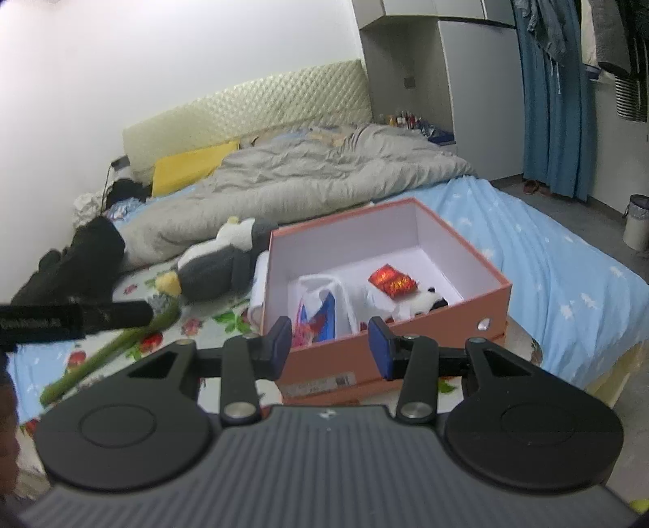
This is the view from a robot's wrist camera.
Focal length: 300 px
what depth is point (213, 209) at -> approximately 34.5 inches
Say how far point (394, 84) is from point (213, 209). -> approximately 70.6 inches
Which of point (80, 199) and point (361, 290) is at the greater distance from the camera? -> point (80, 199)
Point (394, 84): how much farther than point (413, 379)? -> approximately 75.5 inches
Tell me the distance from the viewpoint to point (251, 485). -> approximately 1.4 inches
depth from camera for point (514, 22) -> approximately 56.0 inches
